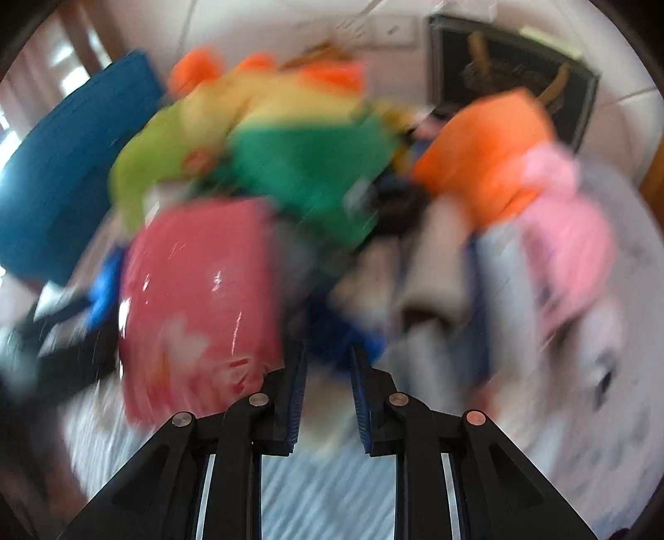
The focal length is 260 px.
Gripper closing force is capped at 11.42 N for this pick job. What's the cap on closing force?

11.42 N

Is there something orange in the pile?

Yes, there are orange items in it.

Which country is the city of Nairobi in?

Kenya

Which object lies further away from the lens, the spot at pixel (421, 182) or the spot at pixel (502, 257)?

spot at pixel (421, 182)

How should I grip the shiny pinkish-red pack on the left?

Close gently around its sides, since the glossy wrapping looks soft and could crumple or tear.

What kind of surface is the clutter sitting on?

It's on a pale, patterned surface that looks like fabric.

